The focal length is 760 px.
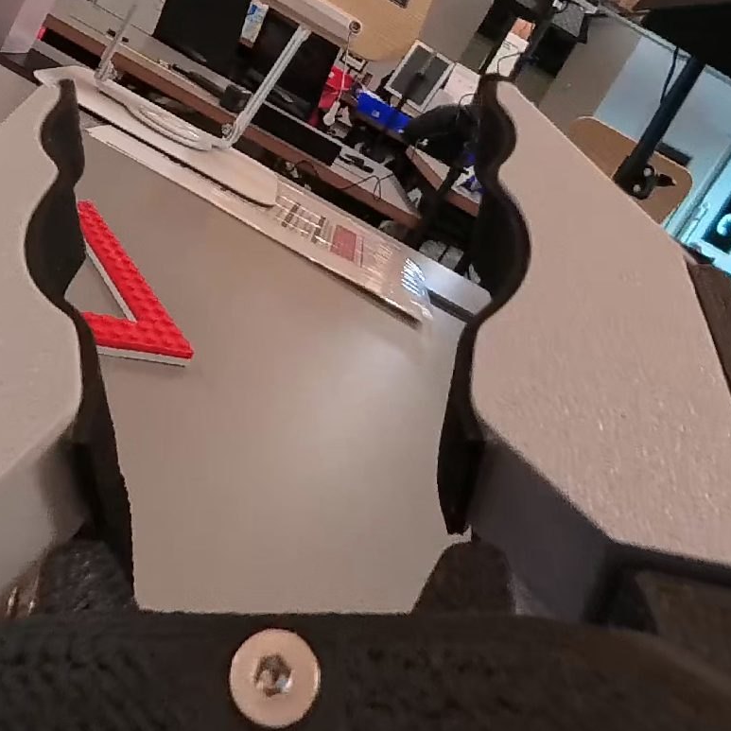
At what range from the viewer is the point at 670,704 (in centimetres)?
5.9

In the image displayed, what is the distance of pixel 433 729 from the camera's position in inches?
2.24

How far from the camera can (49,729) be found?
2.14 inches

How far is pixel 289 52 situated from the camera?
65.3cm

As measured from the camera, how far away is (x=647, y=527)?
72mm

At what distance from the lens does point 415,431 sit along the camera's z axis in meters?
0.397

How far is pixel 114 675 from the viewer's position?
56 mm
